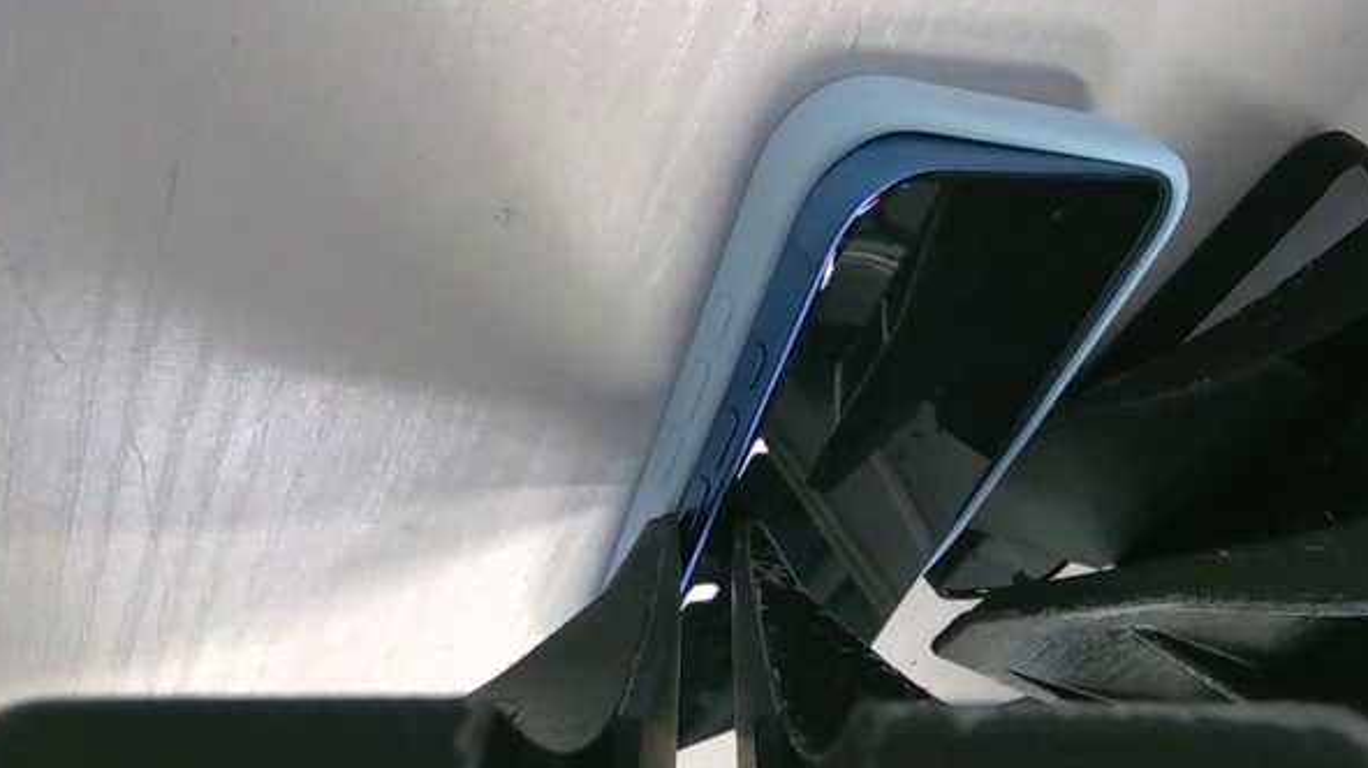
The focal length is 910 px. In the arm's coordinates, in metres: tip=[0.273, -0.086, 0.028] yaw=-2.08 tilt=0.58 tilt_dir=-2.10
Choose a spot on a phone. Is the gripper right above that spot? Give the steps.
Phone: at (940, 128)
Spot straight below the gripper: (708, 537)
Gap right in the image ~ 0.037 m
Gap up in the image ~ 0.062 m
Image right, in the arm's axes = (cos(yaw), sin(yaw)) = (cos(-2.08), sin(-2.08)) = (-0.487, -0.873)
Image up, in the arm's axes = (-sin(yaw), cos(yaw)) = (0.873, -0.487)
Move = gap right * image right + gap up * image up = 0.037 * (-0.487, -0.873) + 0.062 * (0.873, -0.487) = (0.036, -0.062) m
New position = tip + move = (0.273, -0.086) + (0.036, -0.062) = (0.309, -0.148) m
Length of the move = sqrt(0.036**2 + (-0.062)**2) = 0.072 m
Lined up (within 0.02 m)? 0.072 >= 0.02, so no
